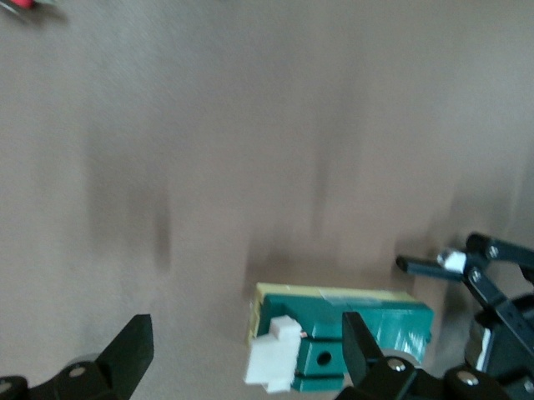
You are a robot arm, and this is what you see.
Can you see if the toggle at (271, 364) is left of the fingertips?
no
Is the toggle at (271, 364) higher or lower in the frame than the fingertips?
lower
